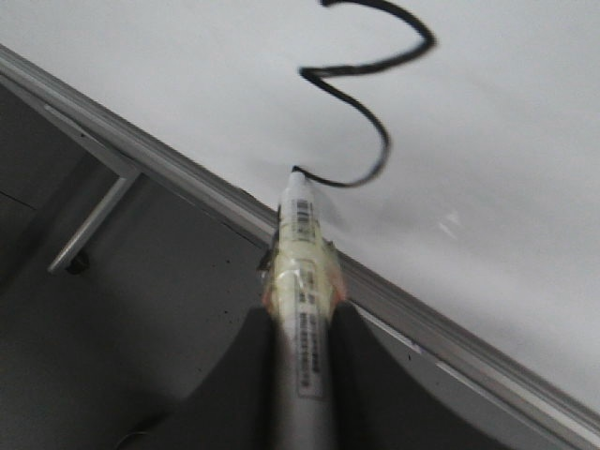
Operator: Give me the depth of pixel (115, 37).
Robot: 20.2 centimetres.
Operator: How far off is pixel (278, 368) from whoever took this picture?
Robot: 9.8 centimetres.
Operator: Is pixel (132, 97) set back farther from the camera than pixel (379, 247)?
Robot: Yes.
